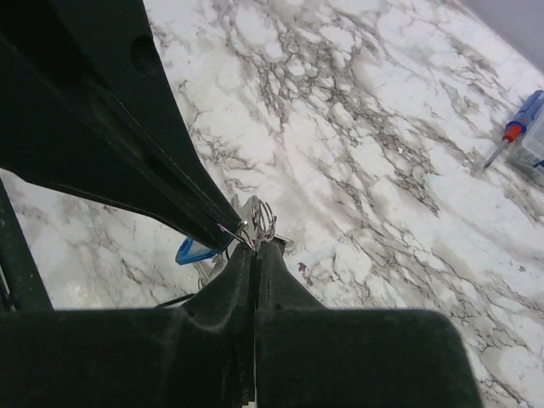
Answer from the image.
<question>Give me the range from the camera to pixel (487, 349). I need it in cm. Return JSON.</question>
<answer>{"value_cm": 32}</answer>
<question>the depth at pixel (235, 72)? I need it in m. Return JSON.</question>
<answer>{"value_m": 0.43}</answer>
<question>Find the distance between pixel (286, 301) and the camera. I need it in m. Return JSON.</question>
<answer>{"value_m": 0.08}</answer>
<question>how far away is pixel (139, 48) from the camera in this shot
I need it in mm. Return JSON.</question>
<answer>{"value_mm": 75}</answer>
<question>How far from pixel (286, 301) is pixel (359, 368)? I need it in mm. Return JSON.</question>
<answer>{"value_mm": 52}</answer>
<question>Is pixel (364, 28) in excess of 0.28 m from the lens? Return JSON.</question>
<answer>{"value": true}</answer>
